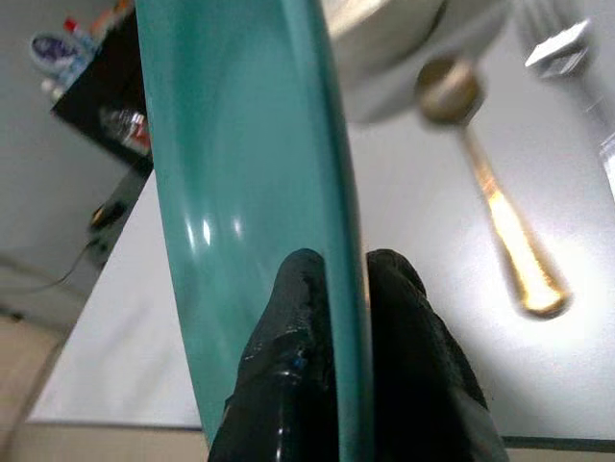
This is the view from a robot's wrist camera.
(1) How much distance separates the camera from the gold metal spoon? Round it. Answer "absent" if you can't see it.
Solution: Approx. 19 cm.
